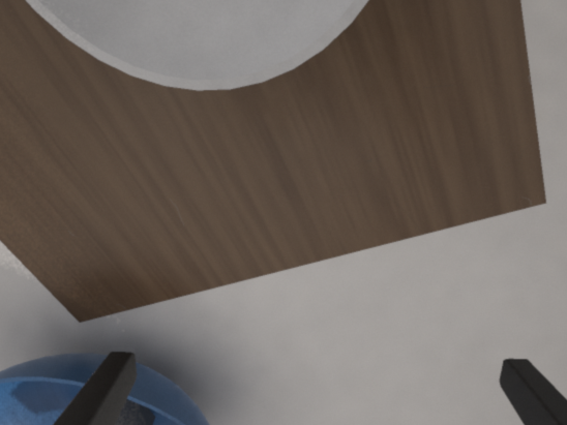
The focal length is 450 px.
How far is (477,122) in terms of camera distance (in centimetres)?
15.7

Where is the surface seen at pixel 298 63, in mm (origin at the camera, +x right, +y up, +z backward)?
(4, 41, -125)

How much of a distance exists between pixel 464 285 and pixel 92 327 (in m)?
0.192

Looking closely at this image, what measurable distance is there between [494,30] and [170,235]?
0.147 meters

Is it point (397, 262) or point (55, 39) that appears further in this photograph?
point (397, 262)

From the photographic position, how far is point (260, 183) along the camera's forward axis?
182 millimetres

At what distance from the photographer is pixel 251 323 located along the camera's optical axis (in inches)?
9.07

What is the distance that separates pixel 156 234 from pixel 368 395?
0.151m

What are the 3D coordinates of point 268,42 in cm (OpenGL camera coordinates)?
(-0.4, 4.9, -13.2)

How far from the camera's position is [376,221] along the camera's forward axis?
0.186 metres

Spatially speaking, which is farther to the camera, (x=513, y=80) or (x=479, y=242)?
(x=479, y=242)

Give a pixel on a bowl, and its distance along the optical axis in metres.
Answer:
(36,406), 0.277 metres

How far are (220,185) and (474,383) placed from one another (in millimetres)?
173

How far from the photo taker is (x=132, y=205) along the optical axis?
0.641 feet

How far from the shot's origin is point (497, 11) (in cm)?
13.7

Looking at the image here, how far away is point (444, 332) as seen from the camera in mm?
219

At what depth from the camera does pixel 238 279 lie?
213mm
